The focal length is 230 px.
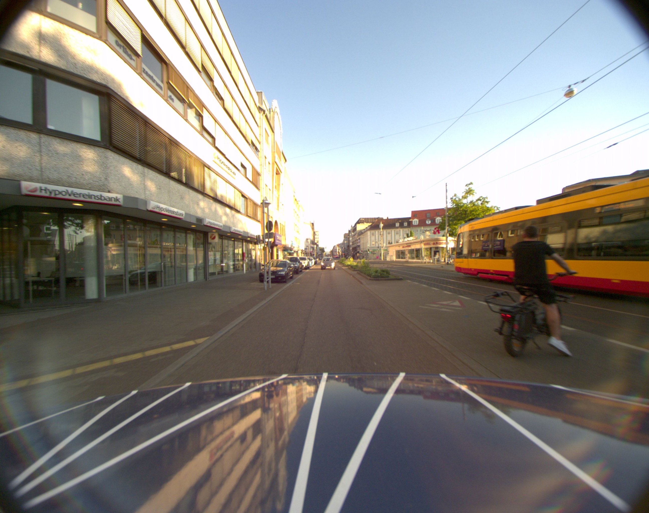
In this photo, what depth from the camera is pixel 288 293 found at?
1082cm

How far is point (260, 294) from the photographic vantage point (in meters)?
10.2

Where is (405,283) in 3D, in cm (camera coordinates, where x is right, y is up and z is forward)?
(419, -127, 1191)

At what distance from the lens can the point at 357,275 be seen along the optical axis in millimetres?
16999

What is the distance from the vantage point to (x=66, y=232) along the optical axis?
38.7 ft

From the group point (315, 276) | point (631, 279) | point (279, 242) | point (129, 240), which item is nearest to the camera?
point (631, 279)

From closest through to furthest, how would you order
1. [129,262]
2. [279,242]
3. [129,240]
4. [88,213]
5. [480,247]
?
[88,213] → [129,262] → [480,247] → [129,240] → [279,242]

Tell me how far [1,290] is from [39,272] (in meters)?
4.42

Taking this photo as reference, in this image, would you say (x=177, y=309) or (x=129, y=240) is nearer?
(x=177, y=309)

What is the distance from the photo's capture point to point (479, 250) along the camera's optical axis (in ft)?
40.1

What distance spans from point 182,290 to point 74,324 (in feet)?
17.5

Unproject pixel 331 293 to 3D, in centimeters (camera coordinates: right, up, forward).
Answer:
(27, -153, 1010)

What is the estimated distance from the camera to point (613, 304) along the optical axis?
21.3ft

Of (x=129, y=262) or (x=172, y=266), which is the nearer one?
(x=129, y=262)

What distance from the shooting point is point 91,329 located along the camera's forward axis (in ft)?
17.5

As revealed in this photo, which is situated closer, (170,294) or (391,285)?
(170,294)

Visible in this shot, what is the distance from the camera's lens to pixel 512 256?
136 inches

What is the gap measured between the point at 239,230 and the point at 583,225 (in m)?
18.3

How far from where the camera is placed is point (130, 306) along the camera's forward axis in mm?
7465

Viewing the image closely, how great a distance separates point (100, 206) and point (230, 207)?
9936 mm

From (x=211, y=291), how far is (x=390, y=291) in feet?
26.9

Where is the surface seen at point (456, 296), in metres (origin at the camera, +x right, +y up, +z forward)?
(4.63, -1.33, 8.06)

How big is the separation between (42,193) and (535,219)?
15.4m
